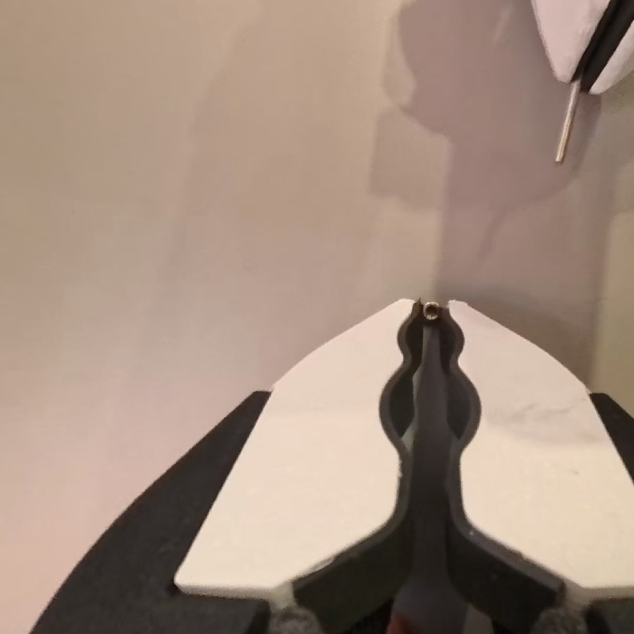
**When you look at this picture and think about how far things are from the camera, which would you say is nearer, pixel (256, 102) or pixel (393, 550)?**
pixel (393, 550)

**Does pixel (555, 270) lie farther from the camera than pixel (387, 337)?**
yes

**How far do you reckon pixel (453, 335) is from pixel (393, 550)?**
approximately 6.0 centimetres

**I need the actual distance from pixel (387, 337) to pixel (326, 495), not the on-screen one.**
approximately 4.4 centimetres

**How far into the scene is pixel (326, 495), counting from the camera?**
approximately 7.4 centimetres

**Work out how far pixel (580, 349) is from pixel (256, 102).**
approximately 11.6 centimetres

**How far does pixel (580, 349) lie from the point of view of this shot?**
approximately 13.5 centimetres

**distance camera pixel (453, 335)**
approximately 11.8 centimetres

